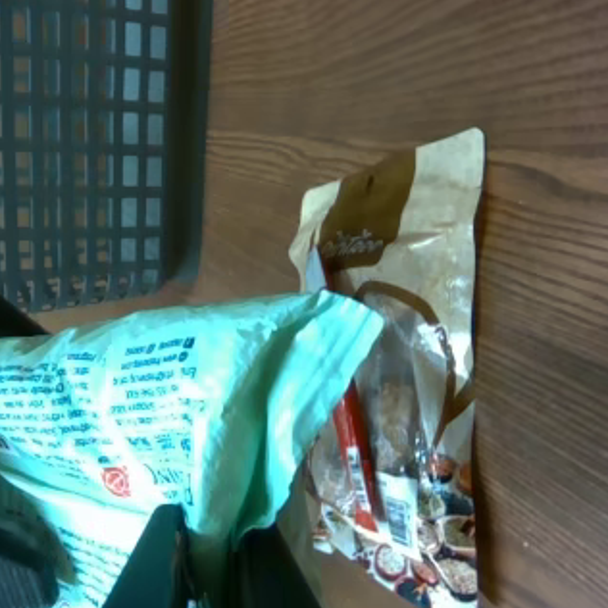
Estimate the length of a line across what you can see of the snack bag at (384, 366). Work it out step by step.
Physical span: about 22.1 cm
Endpoints: (381, 583), (387, 159)
Span in pixels = sqrt((387 - 381)^2 + (583 - 159)^2) = 424 px
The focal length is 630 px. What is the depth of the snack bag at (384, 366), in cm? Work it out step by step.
Distance from the camera = focal length * physical span / span in pixels = 630 * 22.1 / 424 = 32.8 cm
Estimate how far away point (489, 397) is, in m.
0.280
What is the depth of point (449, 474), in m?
0.285
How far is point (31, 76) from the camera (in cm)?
48.8
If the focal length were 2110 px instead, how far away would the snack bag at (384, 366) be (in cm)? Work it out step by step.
Distance from the camera = focal length * physical span / span in pixels = 2110 * 22.1 / 424 = 110.0 cm
